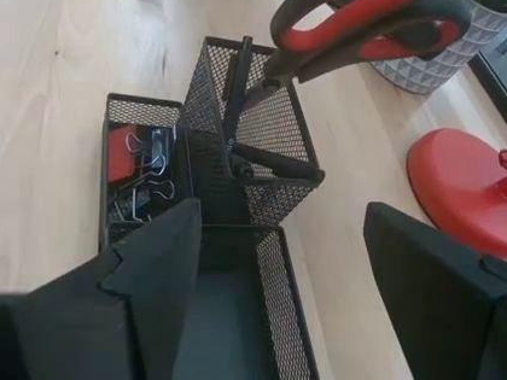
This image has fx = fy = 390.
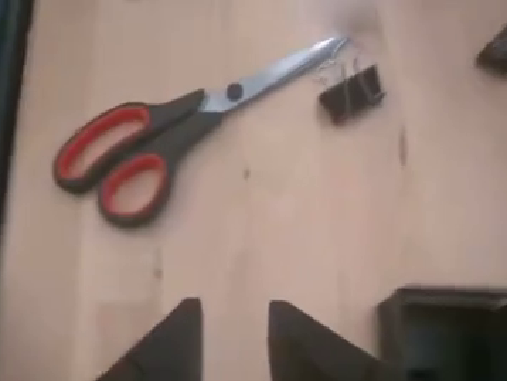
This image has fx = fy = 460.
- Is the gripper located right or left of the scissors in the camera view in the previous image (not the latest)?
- Left.
